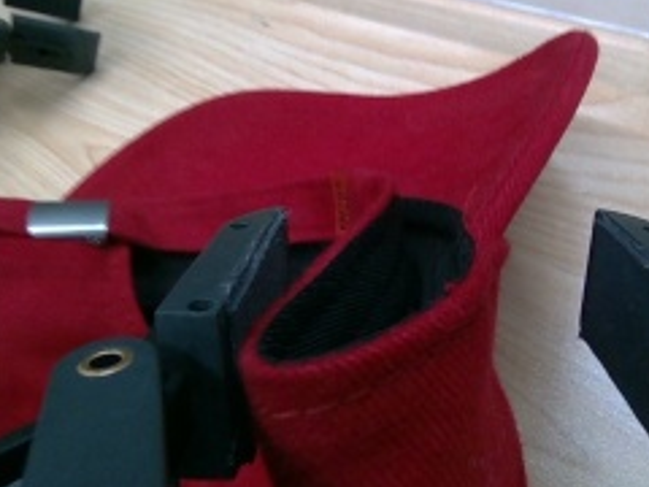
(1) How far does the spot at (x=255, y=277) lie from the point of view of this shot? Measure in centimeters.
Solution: 8.5
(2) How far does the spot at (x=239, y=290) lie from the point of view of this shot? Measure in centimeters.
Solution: 7.9
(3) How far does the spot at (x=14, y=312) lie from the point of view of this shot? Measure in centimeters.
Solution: 17.0
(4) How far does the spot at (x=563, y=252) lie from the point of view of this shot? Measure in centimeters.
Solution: 17.9
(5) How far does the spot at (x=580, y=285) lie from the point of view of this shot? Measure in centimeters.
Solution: 17.1
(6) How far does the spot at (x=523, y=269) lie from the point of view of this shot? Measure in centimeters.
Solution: 18.0
